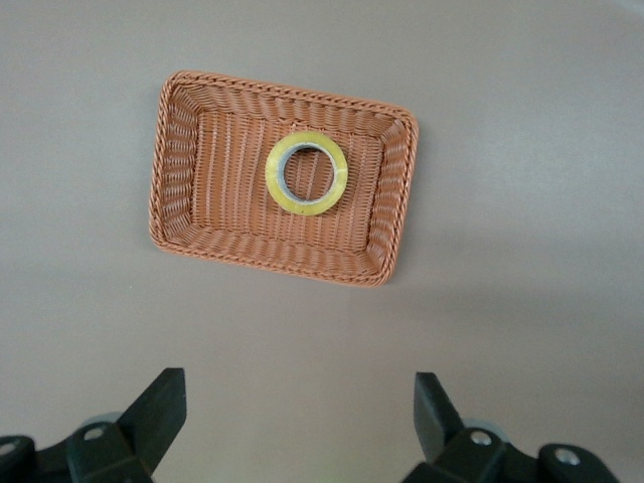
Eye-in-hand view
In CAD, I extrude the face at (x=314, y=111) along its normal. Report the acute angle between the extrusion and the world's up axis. approximately 65°
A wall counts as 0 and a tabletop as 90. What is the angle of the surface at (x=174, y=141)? approximately 23°
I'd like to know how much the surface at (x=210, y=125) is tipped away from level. approximately 1°
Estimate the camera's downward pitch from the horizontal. approximately 82°
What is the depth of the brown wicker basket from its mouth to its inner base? approximately 61 mm
